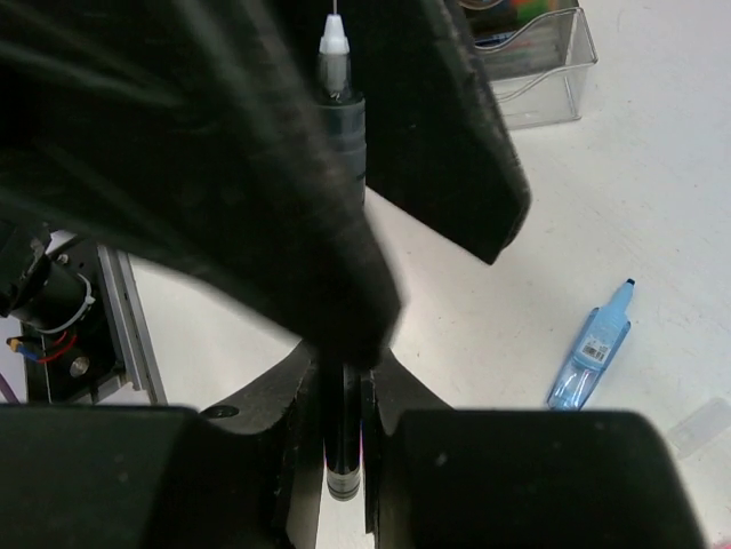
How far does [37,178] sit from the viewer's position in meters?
0.07

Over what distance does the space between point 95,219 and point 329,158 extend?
40mm

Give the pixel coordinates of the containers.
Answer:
(538, 70)

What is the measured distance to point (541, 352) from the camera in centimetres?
32.2

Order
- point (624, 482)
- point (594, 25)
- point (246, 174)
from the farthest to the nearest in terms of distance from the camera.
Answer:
point (594, 25) > point (246, 174) > point (624, 482)

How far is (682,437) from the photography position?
275 millimetres

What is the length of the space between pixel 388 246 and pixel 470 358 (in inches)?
4.96

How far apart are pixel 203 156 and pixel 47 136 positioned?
1.16 inches

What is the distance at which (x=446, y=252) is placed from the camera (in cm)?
38.5

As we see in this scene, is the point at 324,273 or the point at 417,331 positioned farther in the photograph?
the point at 417,331

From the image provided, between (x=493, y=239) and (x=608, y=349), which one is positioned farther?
(x=608, y=349)

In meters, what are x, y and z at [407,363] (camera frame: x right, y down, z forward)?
(0.032, 0.063, 0.344)

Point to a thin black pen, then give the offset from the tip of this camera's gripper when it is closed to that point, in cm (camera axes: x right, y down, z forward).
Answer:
(339, 109), offset (0.2, -4.4, -7.7)

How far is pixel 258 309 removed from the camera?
6.9 cm

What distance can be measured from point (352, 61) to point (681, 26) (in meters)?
0.54

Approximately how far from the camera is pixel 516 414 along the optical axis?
0.113 feet

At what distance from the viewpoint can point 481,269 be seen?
1.208ft

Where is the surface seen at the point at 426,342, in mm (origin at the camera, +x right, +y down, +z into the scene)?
(47, 48, 349)

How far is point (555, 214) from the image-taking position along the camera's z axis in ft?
1.24
